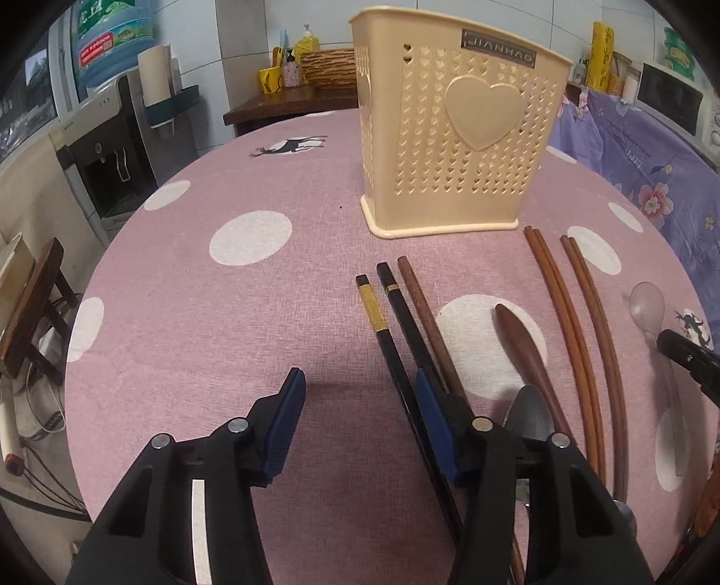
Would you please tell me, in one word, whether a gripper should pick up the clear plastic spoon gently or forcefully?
Gently
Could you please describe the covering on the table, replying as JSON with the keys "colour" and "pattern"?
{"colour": "pink", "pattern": "white spots"}
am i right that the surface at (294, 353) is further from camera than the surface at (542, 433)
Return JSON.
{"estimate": true}
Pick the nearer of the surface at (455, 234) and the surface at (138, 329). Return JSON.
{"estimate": "surface at (138, 329)"}
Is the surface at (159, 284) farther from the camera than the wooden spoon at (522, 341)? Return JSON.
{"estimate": true}
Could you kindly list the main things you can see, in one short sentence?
I can see a perforated basket, several chopsticks, some spoons, a paper roll and a large water bottle.
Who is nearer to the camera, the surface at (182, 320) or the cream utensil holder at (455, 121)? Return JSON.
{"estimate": "cream utensil holder at (455, 121)"}
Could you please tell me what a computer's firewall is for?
Blocking unwanted network traffic
